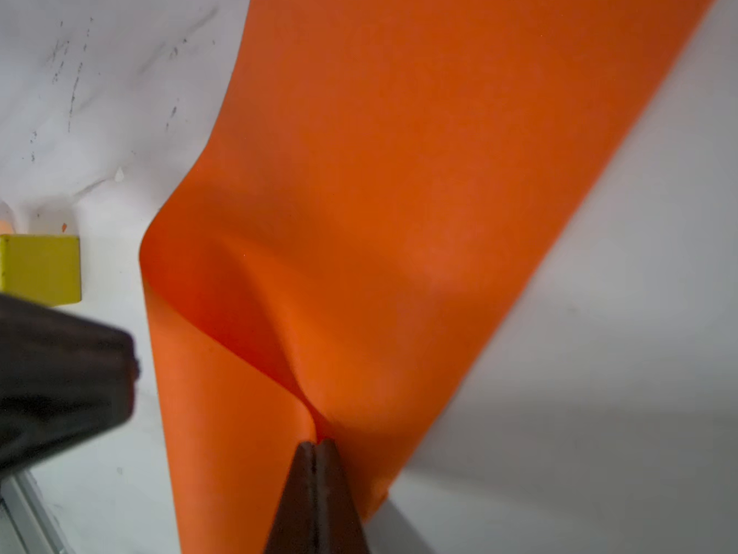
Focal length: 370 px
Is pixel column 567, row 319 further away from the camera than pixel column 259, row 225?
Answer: No.
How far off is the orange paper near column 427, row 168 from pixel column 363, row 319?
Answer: Around 1.4 inches.
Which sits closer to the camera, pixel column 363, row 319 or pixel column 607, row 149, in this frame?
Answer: Pixel column 607, row 149.
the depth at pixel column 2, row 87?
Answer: Around 7.1 inches.
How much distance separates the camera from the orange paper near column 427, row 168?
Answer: Around 3.0 inches.
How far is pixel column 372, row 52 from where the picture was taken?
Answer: Around 3.1 inches.
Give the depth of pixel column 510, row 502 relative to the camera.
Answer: Around 3.2 inches.
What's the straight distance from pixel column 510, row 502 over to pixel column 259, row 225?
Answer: Around 3.3 inches.
